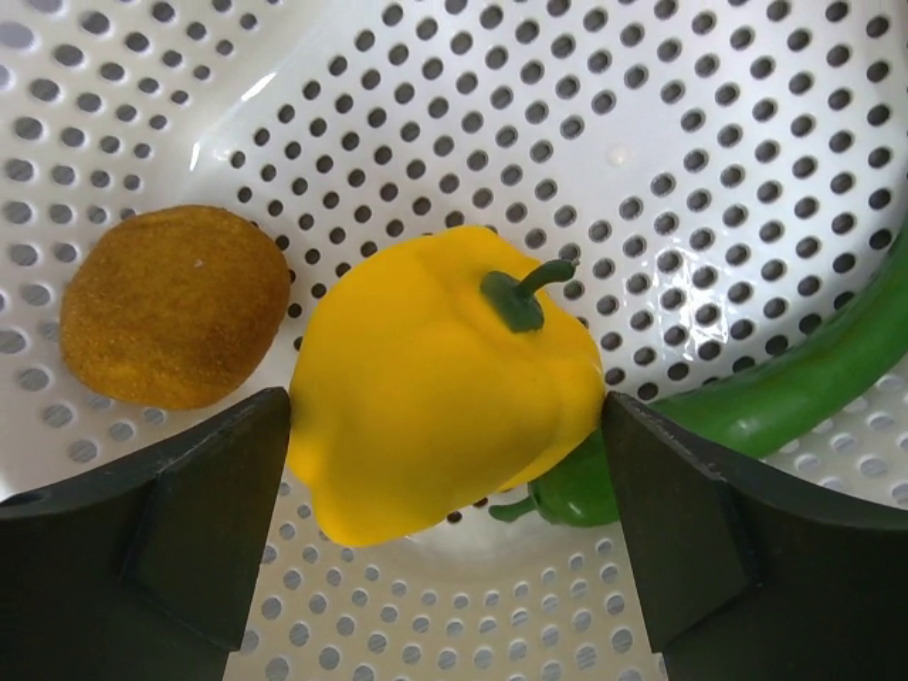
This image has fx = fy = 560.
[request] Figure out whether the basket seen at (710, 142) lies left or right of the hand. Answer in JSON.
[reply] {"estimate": "right"}
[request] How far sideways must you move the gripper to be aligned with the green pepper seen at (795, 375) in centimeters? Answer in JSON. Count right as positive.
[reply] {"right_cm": 10}
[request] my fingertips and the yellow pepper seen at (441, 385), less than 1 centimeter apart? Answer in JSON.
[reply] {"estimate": false}
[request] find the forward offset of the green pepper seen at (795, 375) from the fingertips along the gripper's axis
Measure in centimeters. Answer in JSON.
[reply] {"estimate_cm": 1}
